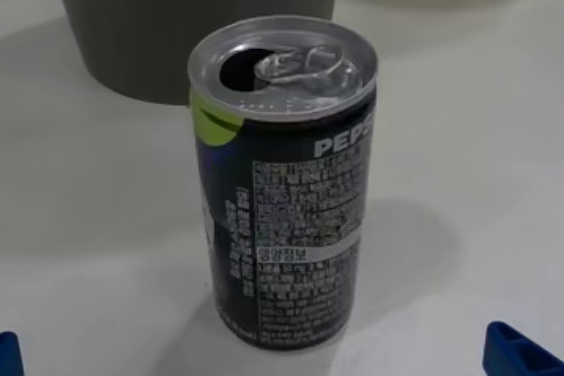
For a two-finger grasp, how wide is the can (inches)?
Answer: About 1.9 inches.
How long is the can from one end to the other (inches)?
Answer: About 4.5 inches.
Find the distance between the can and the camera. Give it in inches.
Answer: About 6.6 inches.
